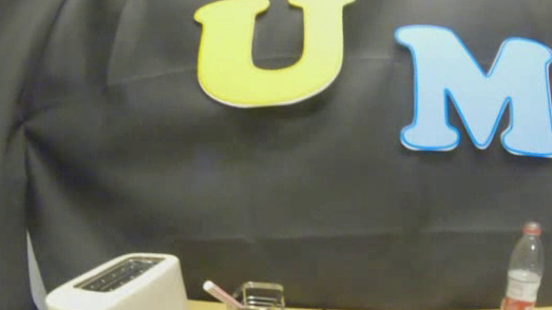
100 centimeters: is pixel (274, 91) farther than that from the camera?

No

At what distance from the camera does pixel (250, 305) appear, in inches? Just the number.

21

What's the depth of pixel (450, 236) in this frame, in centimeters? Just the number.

56

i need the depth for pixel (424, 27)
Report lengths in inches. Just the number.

25

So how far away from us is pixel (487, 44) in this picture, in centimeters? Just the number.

59

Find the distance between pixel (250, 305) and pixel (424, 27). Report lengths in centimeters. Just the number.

71

